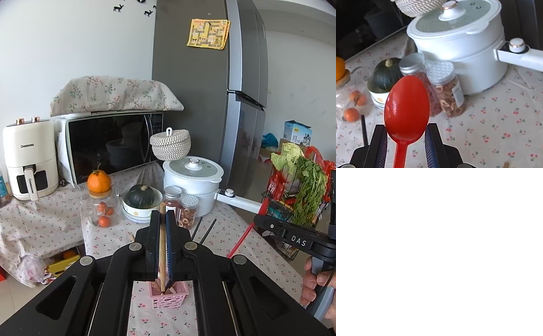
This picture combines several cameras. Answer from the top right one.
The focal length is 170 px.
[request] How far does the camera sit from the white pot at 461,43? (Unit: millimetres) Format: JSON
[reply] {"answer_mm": 406}
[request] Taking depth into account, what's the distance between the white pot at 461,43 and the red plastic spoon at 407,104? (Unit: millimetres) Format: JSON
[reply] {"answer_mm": 309}
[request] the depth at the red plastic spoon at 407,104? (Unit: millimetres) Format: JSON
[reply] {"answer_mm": 117}
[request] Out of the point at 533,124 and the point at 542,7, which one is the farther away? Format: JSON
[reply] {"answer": "point at 542,7"}
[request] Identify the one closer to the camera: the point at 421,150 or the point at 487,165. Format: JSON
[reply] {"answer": "point at 487,165"}
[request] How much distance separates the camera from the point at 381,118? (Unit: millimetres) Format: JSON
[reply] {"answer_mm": 536}
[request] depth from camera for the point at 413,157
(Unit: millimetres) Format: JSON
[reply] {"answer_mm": 413}
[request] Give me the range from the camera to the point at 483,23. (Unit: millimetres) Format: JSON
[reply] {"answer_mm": 388}
